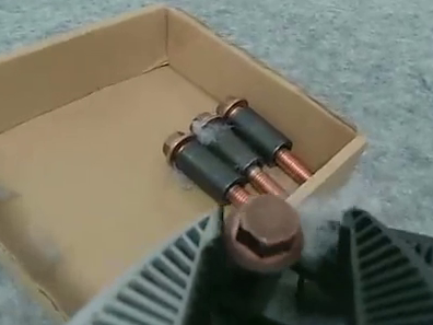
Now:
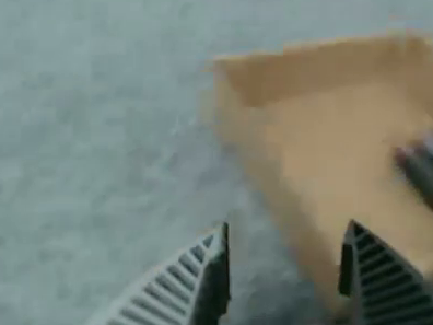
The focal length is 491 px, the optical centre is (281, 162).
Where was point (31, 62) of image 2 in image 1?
out of view
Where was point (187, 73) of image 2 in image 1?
out of view
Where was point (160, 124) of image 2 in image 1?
out of view
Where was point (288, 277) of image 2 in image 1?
out of view
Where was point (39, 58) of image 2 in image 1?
out of view
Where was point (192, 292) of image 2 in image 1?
on the gripper
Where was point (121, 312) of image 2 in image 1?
on the gripper
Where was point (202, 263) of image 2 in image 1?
on the gripper
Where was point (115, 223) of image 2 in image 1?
out of view
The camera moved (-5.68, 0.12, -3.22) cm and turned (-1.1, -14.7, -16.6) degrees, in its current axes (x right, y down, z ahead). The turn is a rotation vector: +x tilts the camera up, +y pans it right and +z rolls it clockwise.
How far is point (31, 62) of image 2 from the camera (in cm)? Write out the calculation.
Match in image 1: out of view, so can't triangulate
Depth ~ 30.3 cm
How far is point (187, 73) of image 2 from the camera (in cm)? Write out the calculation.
Match in image 1: out of view, so can't triangulate
Depth ~ 31.5 cm
